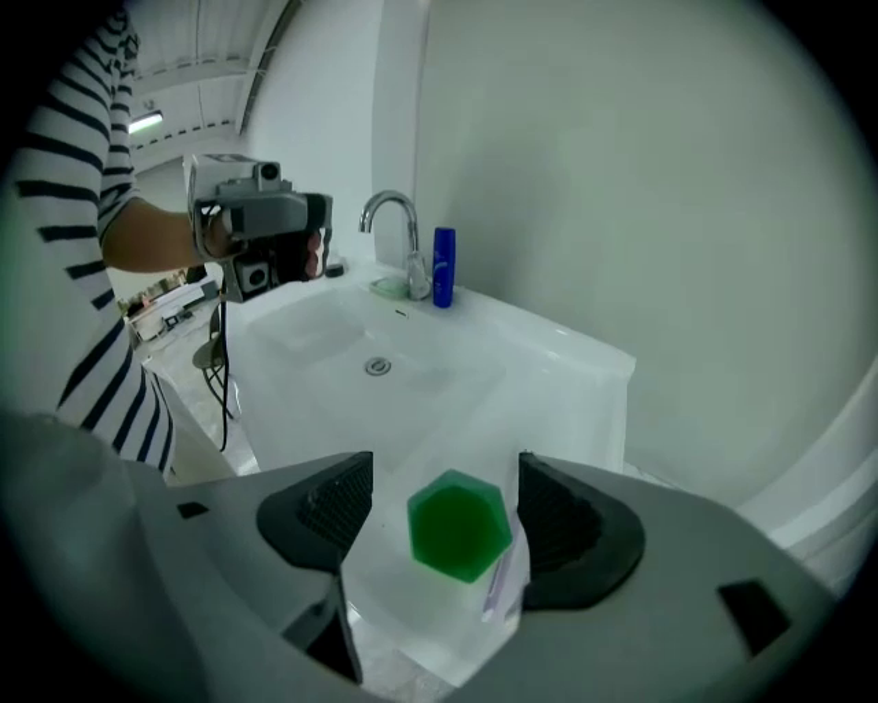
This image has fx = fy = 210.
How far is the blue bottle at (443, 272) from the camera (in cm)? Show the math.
Actual span ≈ 17.8 cm
Edges: (443, 228), (443, 308)
Span in pixels = 308 − 228 = 80 px
Depth = focal length × actual span ÷ span in pixels = 210 × 17.8 ÷ 80 = 46.7 cm
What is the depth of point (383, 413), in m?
0.424
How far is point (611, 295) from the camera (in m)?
0.376
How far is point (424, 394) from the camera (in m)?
0.462
